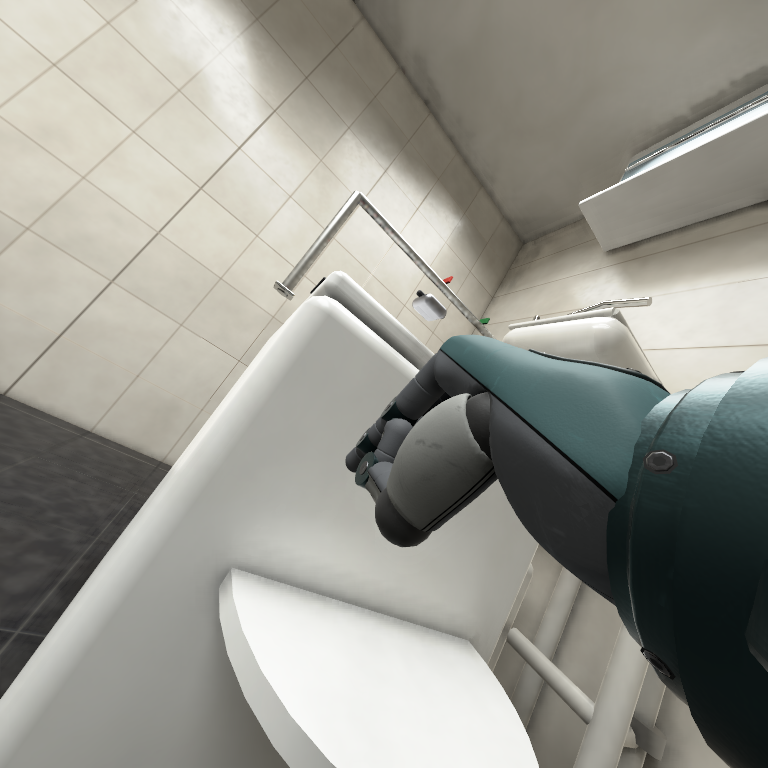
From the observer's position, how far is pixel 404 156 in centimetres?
185.0

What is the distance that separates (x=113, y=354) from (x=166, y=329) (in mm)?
231

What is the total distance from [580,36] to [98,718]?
2.517 meters

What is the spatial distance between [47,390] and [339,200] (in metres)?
1.676

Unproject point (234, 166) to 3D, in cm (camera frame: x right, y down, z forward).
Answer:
(-75.9, -110.5, 142.4)

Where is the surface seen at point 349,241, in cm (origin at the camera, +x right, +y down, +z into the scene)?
(-21.1, -87.1, 171.5)

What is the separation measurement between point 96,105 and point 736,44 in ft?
8.700

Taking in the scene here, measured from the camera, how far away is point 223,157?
140.1 cm

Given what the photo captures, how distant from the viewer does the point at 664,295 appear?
122.6cm

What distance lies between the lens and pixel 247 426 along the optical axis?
302 millimetres

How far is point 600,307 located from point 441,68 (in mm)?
1806

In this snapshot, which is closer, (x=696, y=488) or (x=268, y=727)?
(x=696, y=488)

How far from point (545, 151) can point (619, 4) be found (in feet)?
1.944

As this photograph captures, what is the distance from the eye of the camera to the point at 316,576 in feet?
1.133

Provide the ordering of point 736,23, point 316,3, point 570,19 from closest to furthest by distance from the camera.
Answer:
point 736,23 → point 570,19 → point 316,3

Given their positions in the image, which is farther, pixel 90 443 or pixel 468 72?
pixel 468 72

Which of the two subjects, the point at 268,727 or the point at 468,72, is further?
the point at 468,72

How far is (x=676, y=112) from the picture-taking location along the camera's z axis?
136.2 cm

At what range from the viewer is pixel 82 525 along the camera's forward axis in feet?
2.509

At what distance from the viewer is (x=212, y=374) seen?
1431mm

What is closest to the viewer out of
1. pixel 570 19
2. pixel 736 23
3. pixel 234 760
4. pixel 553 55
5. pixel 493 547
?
pixel 234 760

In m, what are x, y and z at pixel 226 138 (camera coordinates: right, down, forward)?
(-0.788, -1.228, 1.402)

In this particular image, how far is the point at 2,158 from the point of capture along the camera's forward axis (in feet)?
3.546
